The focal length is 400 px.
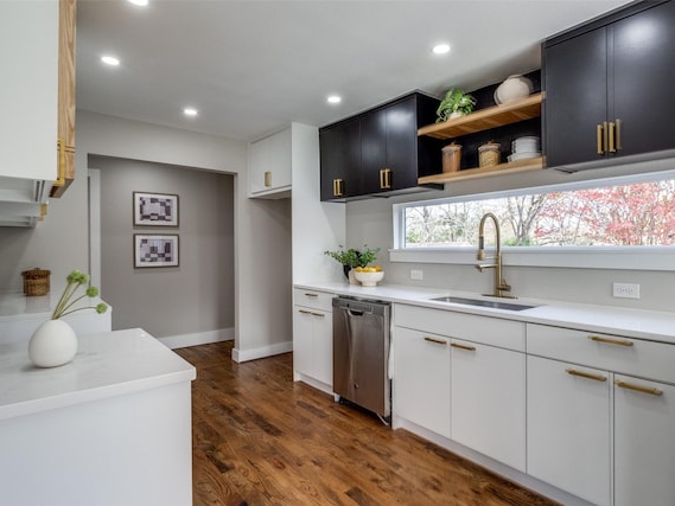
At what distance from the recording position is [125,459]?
130cm

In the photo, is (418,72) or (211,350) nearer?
(418,72)

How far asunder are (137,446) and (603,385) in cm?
187

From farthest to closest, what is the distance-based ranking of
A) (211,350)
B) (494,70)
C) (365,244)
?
(211,350) > (365,244) > (494,70)

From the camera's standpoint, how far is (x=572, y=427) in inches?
72.5

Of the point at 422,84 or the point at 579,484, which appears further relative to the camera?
the point at 422,84

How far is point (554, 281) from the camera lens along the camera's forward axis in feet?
8.24

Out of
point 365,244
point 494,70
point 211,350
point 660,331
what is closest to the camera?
point 660,331

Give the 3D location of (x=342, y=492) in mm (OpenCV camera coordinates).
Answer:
(26, 1236, 2078)

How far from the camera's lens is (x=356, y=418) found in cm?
297

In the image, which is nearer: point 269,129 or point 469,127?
point 469,127

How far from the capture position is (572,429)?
6.04 feet

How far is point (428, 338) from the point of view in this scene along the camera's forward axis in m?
2.51

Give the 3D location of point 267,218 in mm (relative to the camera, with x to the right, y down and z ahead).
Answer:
(-812, -402, 4721)

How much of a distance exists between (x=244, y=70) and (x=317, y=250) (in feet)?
5.87

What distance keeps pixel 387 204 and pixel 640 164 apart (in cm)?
196

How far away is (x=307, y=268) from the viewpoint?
12.9 feet

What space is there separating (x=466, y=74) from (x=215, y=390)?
3.25 m

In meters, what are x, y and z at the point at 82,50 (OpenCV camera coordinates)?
(-1.51, -1.21, 2.44)

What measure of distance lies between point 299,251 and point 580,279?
2.35 m

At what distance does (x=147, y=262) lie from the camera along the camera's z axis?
15.7 ft

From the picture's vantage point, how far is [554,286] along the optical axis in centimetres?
251

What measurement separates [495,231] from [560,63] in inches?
44.6
